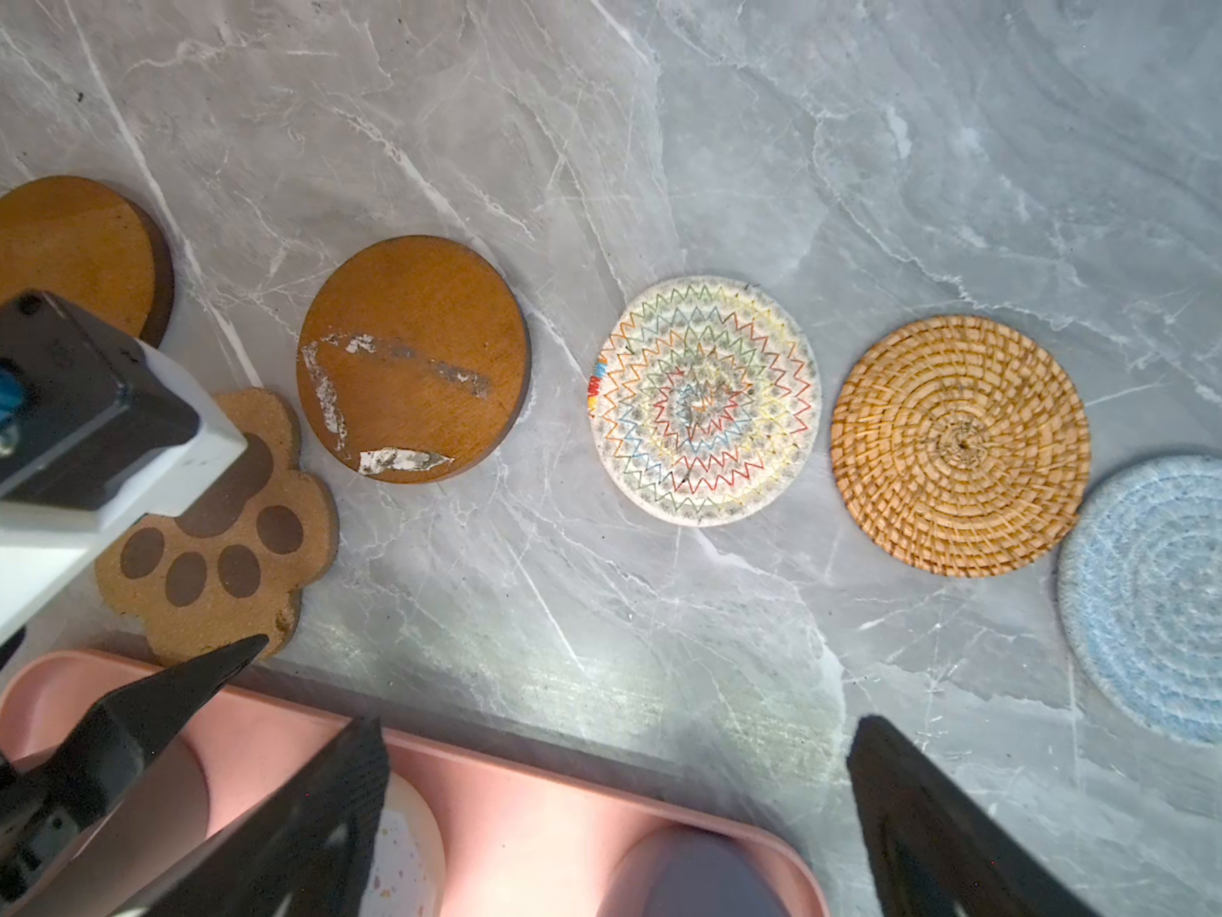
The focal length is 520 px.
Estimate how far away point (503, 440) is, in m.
0.244
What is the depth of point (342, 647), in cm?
24.3
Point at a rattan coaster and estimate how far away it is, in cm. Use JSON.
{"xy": [959, 443], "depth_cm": 22.5}
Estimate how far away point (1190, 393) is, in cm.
22.4
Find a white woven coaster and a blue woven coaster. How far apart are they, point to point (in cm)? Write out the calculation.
White woven coaster: pixel (703, 401), depth ~ 23.2 cm
Blue woven coaster: pixel (1196, 599), depth ~ 21.1 cm
Gap across the image ~ 21.3 cm
Depth gap = 23.2 - 21.1 = 2.1 cm
Distance = sqrt(gap across the image**2 + depth gap**2) = sqrt(21.3**2 + 2.1**2) = 21.4 cm
